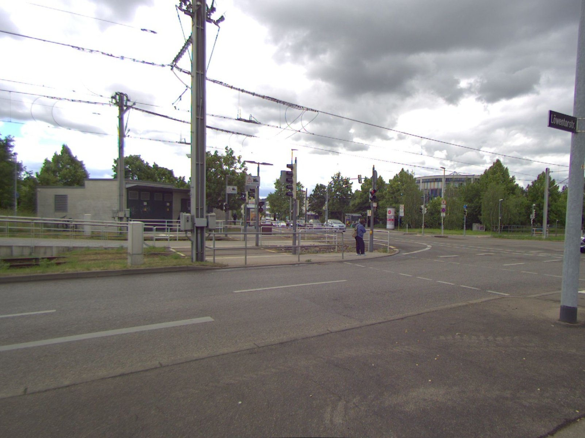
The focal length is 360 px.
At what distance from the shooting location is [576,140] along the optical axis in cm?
472

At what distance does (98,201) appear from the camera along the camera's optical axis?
28.1 m

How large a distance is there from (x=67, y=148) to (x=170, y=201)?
19537 mm

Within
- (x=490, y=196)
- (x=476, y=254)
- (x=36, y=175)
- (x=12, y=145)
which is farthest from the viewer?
(x=490, y=196)

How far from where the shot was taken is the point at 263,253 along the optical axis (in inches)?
563

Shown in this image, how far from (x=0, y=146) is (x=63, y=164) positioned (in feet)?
51.9

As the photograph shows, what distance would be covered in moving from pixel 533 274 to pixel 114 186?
27.1 m

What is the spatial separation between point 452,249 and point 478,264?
6.50 meters

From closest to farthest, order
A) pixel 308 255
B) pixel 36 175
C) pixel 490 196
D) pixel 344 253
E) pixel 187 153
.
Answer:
1. pixel 187 153
2. pixel 308 255
3. pixel 344 253
4. pixel 36 175
5. pixel 490 196

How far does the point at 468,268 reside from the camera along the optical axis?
1094 centimetres

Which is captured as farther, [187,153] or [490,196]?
[490,196]

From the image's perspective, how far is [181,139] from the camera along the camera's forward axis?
21959mm

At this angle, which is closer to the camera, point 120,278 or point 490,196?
point 120,278

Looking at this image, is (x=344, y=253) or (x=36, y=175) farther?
(x=36, y=175)

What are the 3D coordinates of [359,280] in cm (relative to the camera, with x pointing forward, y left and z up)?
(855, -161, -142)

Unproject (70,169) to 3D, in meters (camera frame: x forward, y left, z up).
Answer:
(42.38, 25.16, 5.37)

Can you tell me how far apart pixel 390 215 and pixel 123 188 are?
47862 millimetres

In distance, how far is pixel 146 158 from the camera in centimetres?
5265

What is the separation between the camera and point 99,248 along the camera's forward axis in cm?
1463

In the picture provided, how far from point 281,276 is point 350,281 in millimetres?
1744

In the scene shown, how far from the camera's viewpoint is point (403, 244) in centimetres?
2109

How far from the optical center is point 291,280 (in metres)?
8.45

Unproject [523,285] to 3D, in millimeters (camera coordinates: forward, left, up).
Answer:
(8132, -5423, -1499)
